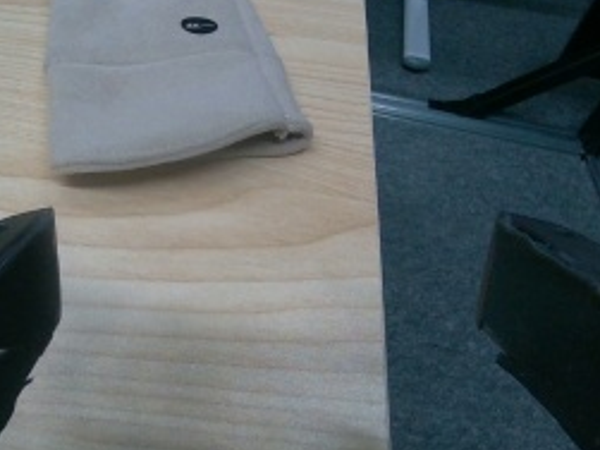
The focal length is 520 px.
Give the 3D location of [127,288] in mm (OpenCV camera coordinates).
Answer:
(-45, 17, 130)

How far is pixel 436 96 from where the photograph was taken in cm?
133.1

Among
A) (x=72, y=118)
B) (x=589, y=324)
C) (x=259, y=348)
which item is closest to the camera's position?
(x=589, y=324)

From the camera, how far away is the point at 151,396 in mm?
114

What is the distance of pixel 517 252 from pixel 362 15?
19.7 cm

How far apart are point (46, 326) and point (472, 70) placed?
4.967 ft

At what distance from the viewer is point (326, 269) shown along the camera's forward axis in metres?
0.148

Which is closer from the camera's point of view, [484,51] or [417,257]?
[417,257]

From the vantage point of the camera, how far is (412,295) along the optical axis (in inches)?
36.22

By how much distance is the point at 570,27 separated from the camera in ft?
5.712

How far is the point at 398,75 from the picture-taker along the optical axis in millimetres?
1364

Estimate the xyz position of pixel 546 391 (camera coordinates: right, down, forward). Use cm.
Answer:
(3.5, 2.4, 8.3)

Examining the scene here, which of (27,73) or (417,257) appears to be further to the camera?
(417,257)

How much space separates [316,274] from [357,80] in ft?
0.337

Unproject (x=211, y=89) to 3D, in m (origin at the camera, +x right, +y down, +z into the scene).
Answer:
(-0.030, -0.046, 0.173)

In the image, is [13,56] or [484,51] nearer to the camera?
[13,56]

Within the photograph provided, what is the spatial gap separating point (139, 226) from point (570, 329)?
4.20 inches

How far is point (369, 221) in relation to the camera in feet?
0.540

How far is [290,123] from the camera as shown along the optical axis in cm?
16.7

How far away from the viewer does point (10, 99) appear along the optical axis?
17.0 centimetres

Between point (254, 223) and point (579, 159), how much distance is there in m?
1.291

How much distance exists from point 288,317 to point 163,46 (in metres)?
0.113

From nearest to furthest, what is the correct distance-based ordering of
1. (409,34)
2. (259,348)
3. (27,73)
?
(259,348)
(27,73)
(409,34)
